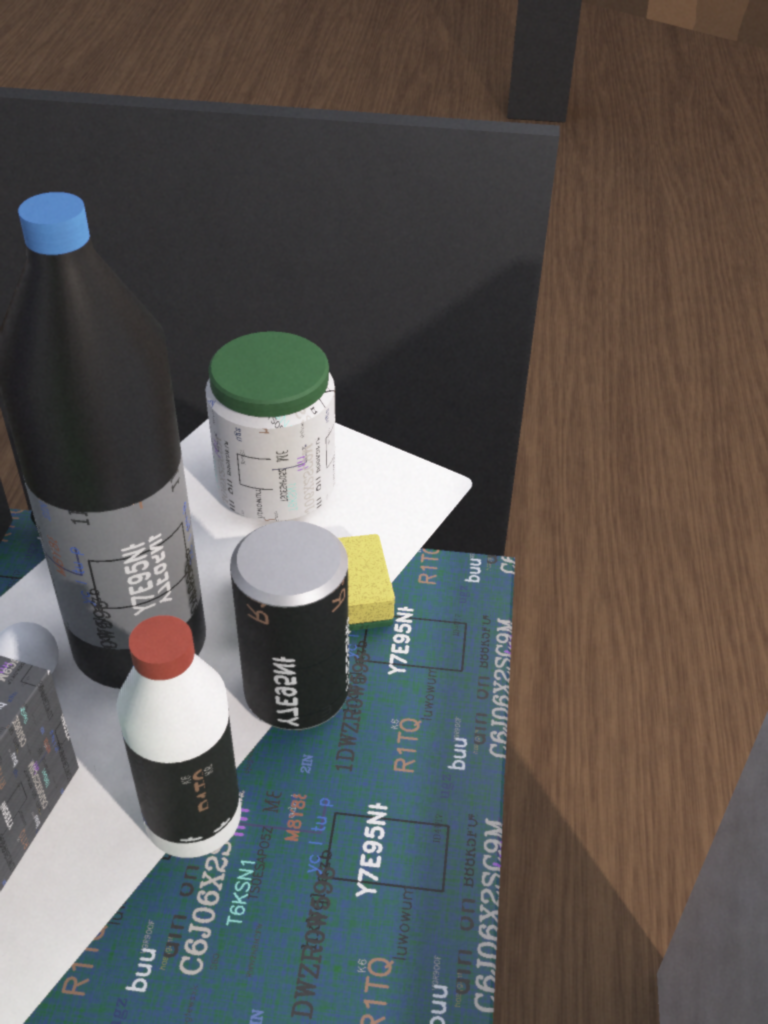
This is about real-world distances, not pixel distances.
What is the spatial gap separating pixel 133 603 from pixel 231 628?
0.10 m

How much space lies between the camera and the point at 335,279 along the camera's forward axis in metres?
1.07

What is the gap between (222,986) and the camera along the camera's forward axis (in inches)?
22.83

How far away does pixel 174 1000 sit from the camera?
0.57 metres

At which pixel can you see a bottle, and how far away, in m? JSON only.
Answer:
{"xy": [178, 741], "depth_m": 0.556}

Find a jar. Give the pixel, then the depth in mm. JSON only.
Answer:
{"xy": [272, 425], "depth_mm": 758}

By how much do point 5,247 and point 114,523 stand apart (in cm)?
58.3

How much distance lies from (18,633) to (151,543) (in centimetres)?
12.2

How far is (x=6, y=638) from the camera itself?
0.69 m

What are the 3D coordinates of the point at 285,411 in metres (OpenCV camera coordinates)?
(-0.066, -0.067, 0.755)

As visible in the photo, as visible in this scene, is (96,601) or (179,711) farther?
(96,601)

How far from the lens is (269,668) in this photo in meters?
0.65

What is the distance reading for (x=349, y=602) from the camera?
0.73 metres

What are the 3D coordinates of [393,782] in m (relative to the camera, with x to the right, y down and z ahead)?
(0.006, 0.160, 0.669)

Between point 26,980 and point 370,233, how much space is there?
0.69 metres

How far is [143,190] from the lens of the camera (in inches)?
40.46

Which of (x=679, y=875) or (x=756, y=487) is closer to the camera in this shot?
(x=679, y=875)

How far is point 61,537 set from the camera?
2.053ft

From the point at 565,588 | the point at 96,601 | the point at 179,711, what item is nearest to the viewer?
the point at 179,711
